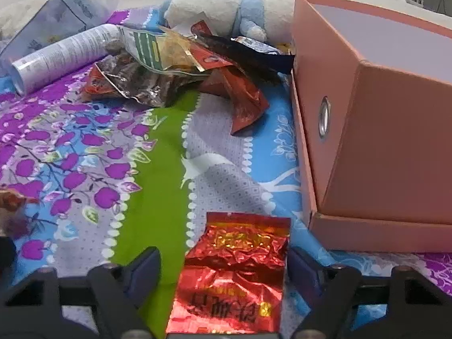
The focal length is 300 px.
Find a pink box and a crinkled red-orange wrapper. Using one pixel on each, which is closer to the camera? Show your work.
Pink box: at (427, 142), depth ≈ 11.9 cm
Crinkled red-orange wrapper: at (231, 277), depth ≈ 14.9 cm
Comparison: 11.9 < 14.9
Closer to the camera: pink box
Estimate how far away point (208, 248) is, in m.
0.162
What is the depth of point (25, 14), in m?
0.573
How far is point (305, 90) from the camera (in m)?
0.240
